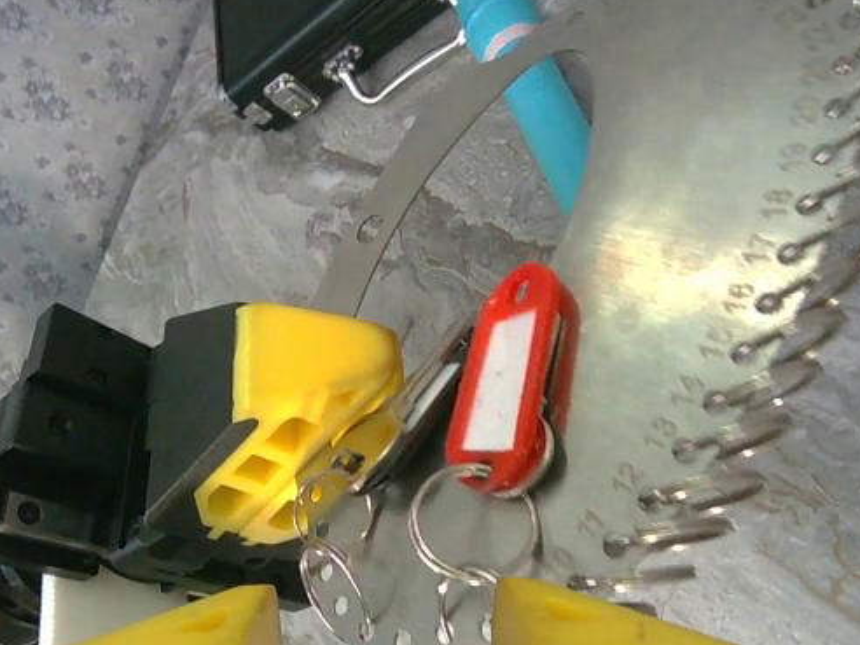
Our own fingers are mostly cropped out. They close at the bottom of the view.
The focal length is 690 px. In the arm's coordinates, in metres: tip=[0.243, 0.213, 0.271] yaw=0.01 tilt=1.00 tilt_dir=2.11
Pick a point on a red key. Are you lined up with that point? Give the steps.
Red key: pixel (514, 373)
Where the gripper would land if it went straight down: (767, 610)
Error right in the image ≈ 0.005 m (measured parallel to the ground, though from here the point appears left of the landing spot)
Error up in the image ≈ 0.043 m
Image right, in the arm's axes = (cos(yaw), sin(yaw)) = (cos(0.01), sin(0.01)) = (1.000, 0.010)
Image up, in the arm's axes = (-sin(yaw), cos(yaw)) = (-0.010, 1.000)
Move = error right × image right + error up × image up = 0.005 × (1.000, 0.010) + 0.043 × (-0.010, 1.000) = (0.005, 0.043) m
Target = tip + move = (0.243, 0.213) + (0.005, 0.043) = (0.248, 0.256) m
Distance to move = √(0.005² + 0.043²) = 0.043 m
Lined up (within 0.02 m)? 0.043 ≥ 0.02, so no
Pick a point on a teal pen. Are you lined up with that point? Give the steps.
Teal pen: pixel (551, 124)
Where the gripper would land if it went straight down: (767, 610)
Error right in the image ≈ -0.050 m
Error up in the image ≈ 0.247 m
Image right, in the arm's axes = (cos(yaw), sin(yaw)) = (cos(0.01), sin(0.01)) = (1.000, 0.010)
Image up, in the arm's axes = (-sin(yaw), cos(yaw)) = (-0.010, 1.000)
Move = error right × image right + error up × image up = -0.050 × (1.000, 0.010) + 0.247 × (-0.010, 1.000) = (-0.052, 0.246) m
Target = tip + move = (0.243, 0.213) + (-0.052, 0.246) = (0.191, 0.459) m
Distance to move = √((-0.052)² + 0.246²) = 0.251 m
Lined up (within 0.02 m)? 0.251 ≥ 0.02, so no
